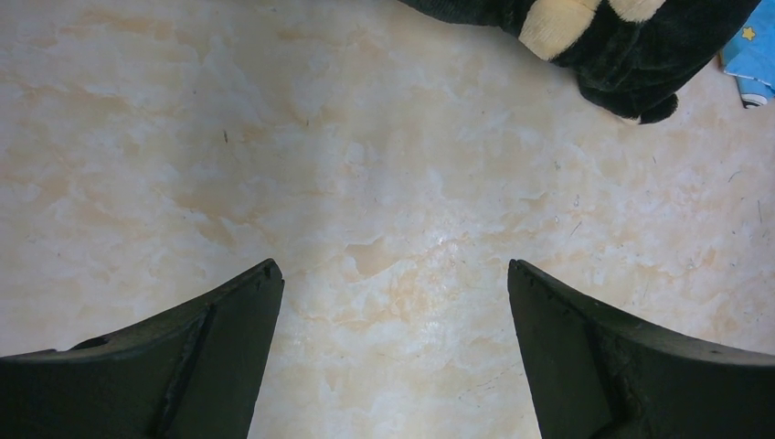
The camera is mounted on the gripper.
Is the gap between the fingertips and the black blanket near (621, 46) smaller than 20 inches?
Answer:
yep
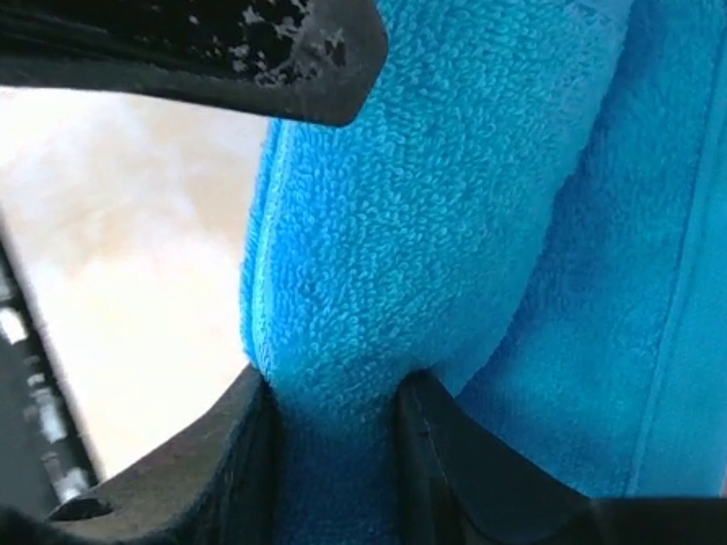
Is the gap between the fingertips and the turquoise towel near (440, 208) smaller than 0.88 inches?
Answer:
nope
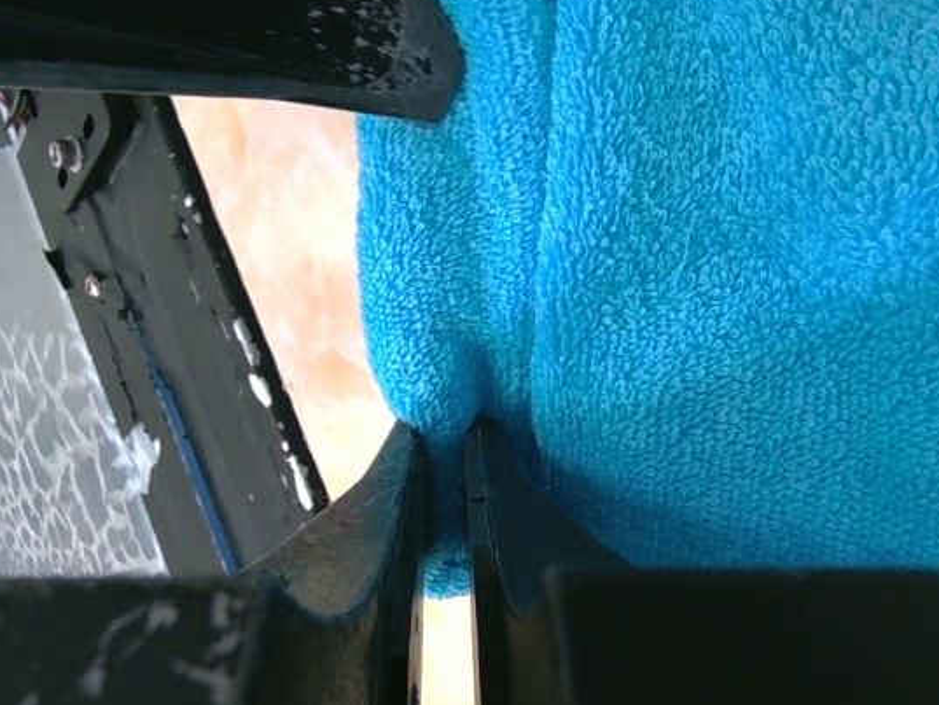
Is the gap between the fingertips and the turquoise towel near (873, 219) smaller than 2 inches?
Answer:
nope
